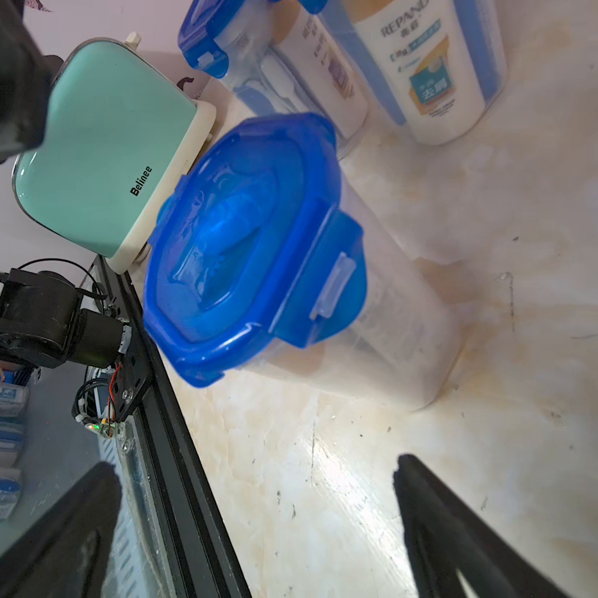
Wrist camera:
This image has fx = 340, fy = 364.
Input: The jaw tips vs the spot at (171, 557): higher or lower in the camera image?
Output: Higher.
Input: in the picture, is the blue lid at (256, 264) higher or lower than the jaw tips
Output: Higher.
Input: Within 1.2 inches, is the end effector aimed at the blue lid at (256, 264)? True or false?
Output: False.
